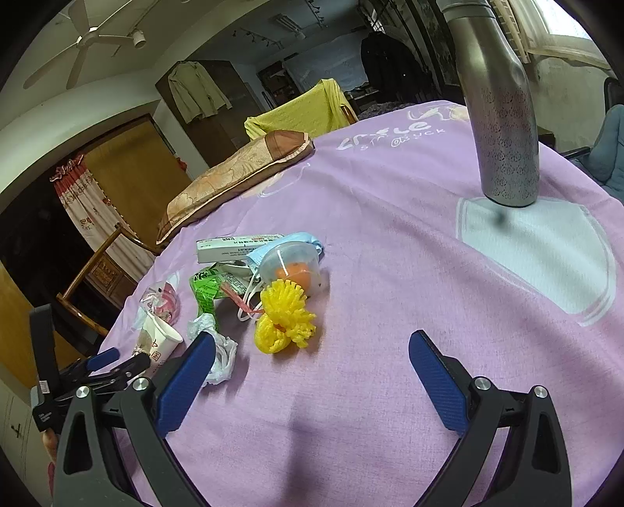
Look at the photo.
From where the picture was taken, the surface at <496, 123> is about 5 in away.
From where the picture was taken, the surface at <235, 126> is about 85 in away.
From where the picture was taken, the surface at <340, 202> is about 12 in away.
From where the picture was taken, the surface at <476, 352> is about 4 in away.
